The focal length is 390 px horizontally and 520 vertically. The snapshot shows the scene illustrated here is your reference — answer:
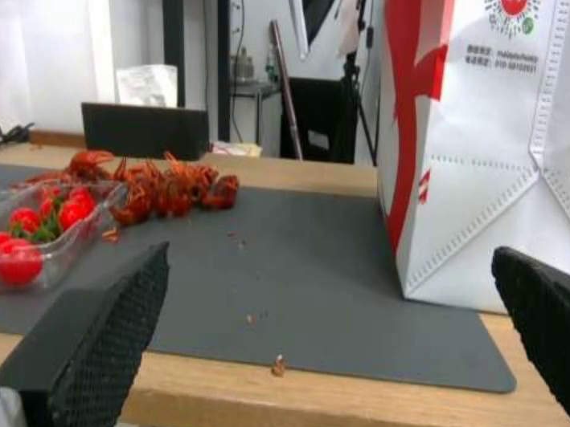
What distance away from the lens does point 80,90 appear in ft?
2.859

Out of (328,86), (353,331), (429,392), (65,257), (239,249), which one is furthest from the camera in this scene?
(328,86)

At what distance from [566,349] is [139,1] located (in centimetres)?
109.0

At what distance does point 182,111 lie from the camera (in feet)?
2.614

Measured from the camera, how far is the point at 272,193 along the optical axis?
0.636 m

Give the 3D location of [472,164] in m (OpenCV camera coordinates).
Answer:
(0.151, -0.029, 0.312)

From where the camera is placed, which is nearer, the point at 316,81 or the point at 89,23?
the point at 89,23

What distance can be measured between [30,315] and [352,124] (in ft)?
7.088

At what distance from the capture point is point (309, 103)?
9.348ft

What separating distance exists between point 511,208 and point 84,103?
2.543ft

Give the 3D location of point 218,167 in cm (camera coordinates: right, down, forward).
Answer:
(-13.2, -6.8, 79.0)

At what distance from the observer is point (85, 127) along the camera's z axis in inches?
31.87

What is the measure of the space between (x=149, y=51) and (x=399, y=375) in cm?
100.3

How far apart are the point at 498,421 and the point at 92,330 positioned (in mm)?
228

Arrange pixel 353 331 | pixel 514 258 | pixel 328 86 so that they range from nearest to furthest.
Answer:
pixel 514 258 < pixel 353 331 < pixel 328 86

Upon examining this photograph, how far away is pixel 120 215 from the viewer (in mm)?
467

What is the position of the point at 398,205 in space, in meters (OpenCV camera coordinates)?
(0.112, -0.006, 0.381)

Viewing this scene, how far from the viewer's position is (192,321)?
30.8 cm

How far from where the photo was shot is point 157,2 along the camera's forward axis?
1086 mm

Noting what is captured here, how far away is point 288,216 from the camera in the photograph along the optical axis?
53.4 centimetres

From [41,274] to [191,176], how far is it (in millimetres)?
250

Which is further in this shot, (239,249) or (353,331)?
(239,249)
